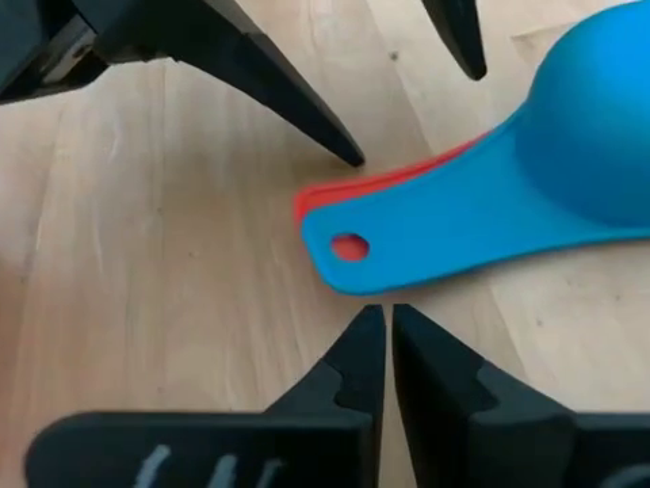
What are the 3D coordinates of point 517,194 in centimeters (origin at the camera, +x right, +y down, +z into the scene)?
(5.8, -1.5, 13.0)

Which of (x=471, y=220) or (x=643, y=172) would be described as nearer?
(x=643, y=172)

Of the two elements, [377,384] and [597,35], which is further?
[597,35]

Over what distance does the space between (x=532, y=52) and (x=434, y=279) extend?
0.103 meters

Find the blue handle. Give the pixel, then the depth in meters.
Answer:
(347, 251), 0.129 meters

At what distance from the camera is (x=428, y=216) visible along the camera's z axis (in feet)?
0.428

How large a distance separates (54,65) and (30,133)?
7.7 cm

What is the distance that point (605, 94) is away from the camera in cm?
10.6

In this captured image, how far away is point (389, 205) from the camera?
0.443ft

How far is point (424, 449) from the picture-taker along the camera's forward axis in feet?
0.248

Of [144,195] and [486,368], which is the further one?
[144,195]

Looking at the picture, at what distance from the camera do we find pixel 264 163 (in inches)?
6.09

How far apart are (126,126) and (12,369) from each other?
0.096 m

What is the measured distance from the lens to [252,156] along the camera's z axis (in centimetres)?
15.7

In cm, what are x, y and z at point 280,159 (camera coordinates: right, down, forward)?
(-1.5, -2.9, 15.5)

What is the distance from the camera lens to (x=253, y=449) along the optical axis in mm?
36

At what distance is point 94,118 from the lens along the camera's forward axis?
0.182m

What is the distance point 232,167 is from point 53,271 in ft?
0.221
